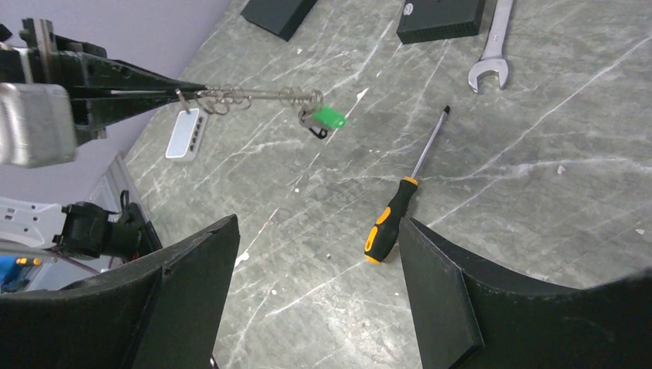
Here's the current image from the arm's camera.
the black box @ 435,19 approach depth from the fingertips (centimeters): 34.5
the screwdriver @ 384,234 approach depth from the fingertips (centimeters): 10.7
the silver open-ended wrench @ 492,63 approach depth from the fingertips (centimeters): 26.5
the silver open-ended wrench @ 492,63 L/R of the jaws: right
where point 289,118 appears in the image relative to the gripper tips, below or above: above
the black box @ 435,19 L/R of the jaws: right
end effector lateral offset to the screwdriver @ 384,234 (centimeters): right: 6.1
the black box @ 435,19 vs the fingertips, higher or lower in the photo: higher
